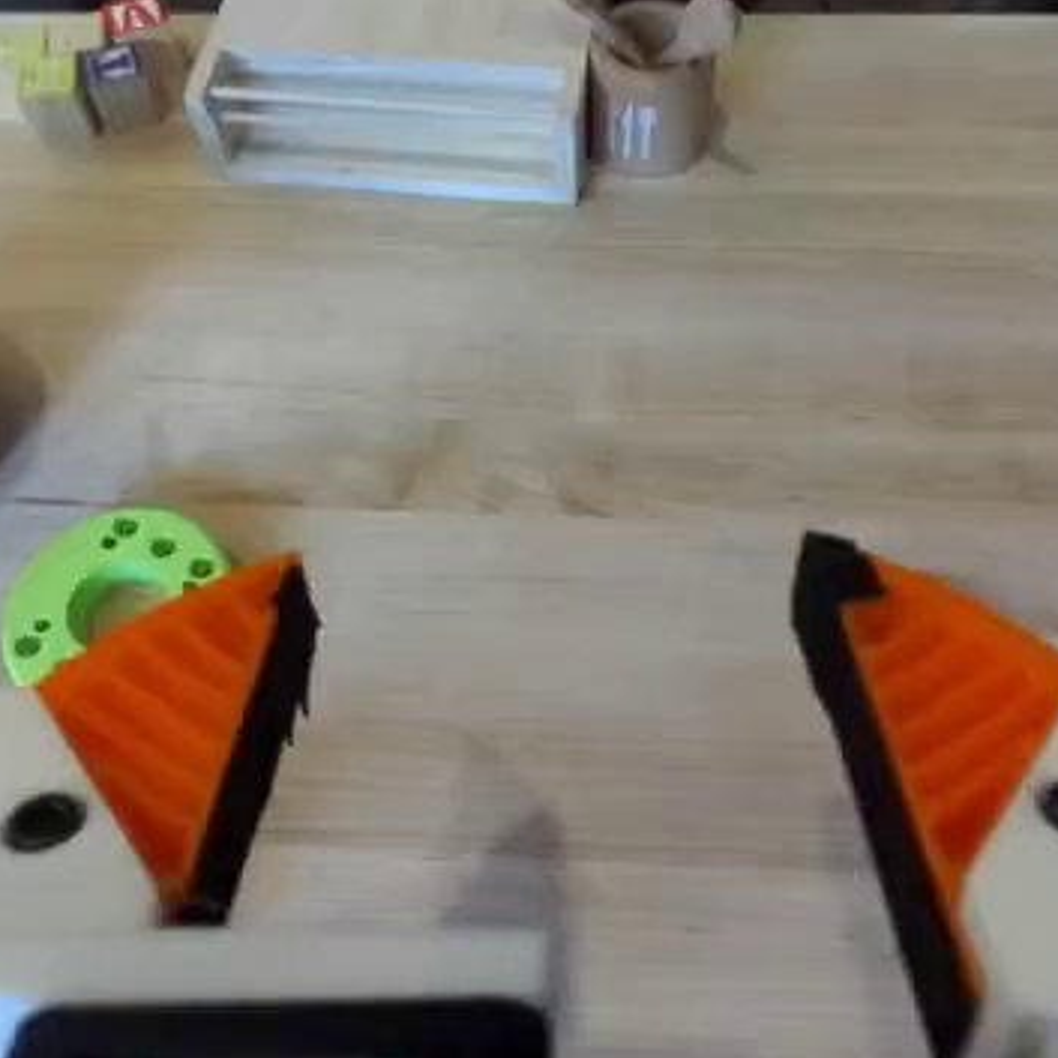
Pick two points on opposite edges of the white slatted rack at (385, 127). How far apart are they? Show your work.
Physical span ≈ 18.8 cm
Edges: (187, 98), (585, 98)
Span in pixels = 585 − 187 = 398 px
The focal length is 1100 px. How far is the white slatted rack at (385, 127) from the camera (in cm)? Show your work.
Depth = focal length × physical span / span in pixels = 1100 × 18.8 / 398 = 52.0 cm
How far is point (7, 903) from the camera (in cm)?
10.8
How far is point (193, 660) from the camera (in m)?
0.155
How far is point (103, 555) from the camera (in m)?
0.436
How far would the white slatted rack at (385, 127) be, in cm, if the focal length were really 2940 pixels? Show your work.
Depth = focal length × physical span / span in pixels = 2940 × 18.8 / 398 = 138.9 cm
